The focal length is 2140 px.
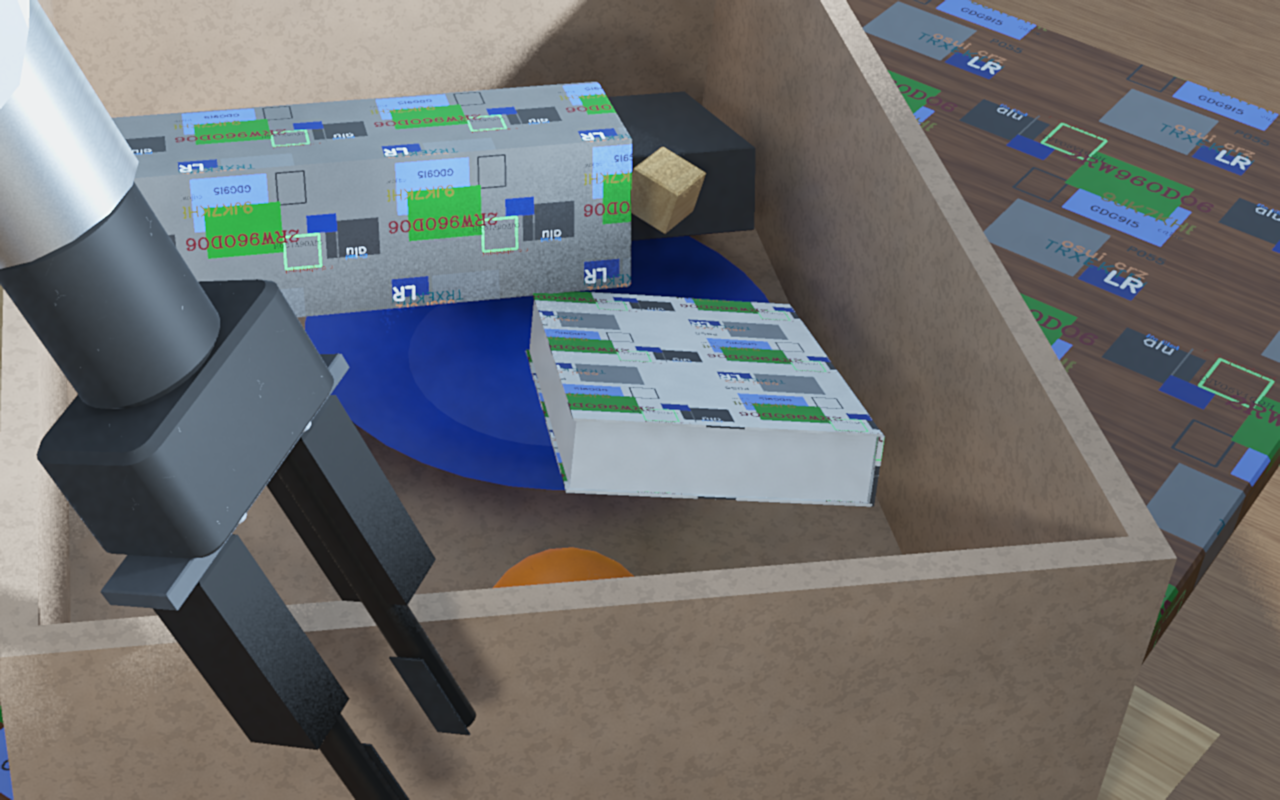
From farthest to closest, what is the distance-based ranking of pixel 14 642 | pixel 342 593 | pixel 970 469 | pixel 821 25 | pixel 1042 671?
pixel 821 25 > pixel 970 469 > pixel 1042 671 > pixel 14 642 > pixel 342 593

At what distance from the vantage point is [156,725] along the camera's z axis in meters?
0.699

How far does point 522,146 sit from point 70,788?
1.107 ft

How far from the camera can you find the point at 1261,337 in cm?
116.8

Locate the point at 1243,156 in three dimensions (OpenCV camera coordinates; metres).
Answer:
(0.372, -0.150, 1.320)

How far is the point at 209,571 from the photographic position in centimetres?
54.7

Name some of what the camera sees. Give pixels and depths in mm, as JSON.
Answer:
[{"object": "block", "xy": [664, 189], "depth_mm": 1045}, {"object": "box", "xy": [397, 195], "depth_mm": 903}]

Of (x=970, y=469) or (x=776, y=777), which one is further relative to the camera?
(x=970, y=469)

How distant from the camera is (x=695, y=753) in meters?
0.765

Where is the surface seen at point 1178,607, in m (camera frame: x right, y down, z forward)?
(0.257, 0.099, 1.022)

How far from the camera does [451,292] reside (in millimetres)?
931

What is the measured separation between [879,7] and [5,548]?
87.3 cm

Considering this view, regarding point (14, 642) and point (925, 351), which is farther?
point (925, 351)

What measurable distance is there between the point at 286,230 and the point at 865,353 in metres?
0.292

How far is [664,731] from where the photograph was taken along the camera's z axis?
2.473 feet

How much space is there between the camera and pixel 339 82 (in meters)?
1.234

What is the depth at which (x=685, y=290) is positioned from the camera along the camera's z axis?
112.7cm

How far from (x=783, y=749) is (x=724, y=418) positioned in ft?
0.408
